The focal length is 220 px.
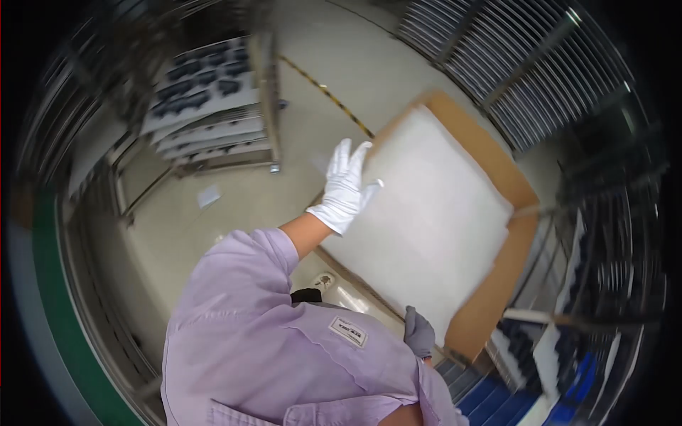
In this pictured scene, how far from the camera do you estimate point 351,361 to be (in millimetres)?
192

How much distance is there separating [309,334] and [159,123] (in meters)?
1.020

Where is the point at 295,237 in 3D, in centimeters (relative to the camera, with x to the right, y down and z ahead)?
(-8.1, 2.6, 37.2)

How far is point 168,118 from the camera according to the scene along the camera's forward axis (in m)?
0.616

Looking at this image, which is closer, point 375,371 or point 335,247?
point 375,371

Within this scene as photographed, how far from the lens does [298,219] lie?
1.240ft

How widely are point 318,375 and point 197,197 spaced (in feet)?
4.854

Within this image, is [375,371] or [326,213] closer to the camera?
[375,371]

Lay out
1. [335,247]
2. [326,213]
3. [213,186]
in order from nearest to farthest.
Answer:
[326,213] → [335,247] → [213,186]

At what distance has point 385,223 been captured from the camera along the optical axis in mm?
602

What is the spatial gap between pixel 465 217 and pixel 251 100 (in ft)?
2.992

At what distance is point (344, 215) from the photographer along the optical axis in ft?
1.228

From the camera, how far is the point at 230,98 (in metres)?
0.691

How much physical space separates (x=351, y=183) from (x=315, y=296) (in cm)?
82.3

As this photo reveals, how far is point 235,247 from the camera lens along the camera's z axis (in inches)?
11.24

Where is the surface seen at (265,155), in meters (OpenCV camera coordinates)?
(-0.440, -0.386, 1.155)

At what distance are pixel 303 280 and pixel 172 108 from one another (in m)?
1.103

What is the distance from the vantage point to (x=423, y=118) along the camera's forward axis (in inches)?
26.32

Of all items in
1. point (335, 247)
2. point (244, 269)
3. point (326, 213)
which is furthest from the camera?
point (335, 247)

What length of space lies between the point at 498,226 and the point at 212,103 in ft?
4.019

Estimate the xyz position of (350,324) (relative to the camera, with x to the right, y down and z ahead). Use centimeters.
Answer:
(1.0, 12.5, 24.8)

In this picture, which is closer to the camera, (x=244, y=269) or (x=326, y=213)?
(x=244, y=269)

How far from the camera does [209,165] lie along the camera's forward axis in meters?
1.116
